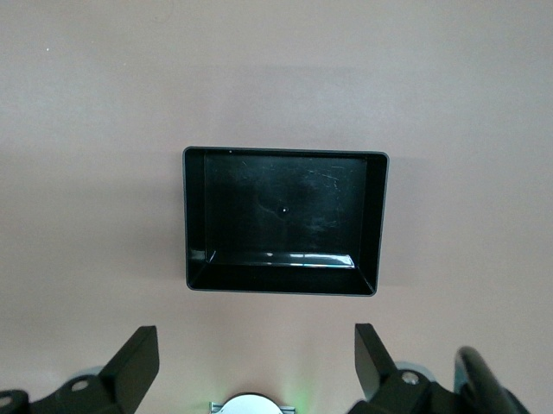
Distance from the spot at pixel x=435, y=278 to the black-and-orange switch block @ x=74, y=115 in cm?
not in the image
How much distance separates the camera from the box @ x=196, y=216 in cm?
approx. 59.9 cm
